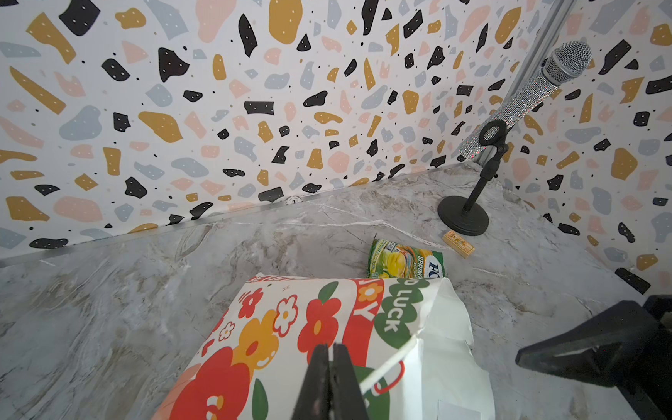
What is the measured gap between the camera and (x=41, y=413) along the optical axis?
0.301 metres

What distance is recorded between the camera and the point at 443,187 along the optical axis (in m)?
0.695

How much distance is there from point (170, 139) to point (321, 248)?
1.048 ft

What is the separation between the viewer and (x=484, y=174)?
0.534m

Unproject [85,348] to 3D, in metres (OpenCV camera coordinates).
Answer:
(-0.347, 0.179, 0.352)

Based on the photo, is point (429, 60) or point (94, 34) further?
point (429, 60)

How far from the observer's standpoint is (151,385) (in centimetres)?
33.2

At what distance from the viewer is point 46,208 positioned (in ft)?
1.382

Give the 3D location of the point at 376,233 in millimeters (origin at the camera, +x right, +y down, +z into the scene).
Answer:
(80, 45, 518)

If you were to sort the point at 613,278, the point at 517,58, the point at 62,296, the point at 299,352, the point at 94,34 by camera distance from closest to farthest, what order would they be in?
the point at 299,352
the point at 94,34
the point at 62,296
the point at 613,278
the point at 517,58

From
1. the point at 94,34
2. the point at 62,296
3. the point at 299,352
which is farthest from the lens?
the point at 62,296

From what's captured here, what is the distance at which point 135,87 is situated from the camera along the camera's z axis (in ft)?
1.235

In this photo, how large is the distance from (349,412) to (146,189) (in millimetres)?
546

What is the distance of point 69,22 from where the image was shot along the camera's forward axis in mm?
312

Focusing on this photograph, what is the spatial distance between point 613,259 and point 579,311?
24.0 cm

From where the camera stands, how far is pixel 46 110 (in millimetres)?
350

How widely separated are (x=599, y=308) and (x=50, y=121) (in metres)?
0.942

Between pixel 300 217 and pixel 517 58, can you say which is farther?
pixel 517 58

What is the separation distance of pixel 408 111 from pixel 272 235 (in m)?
0.412

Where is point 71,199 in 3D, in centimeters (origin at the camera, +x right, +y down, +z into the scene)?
(-44.2, -1.7, 43.0)

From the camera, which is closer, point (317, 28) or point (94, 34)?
point (94, 34)

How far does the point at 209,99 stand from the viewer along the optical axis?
0.426 metres

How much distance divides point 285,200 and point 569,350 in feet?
1.755
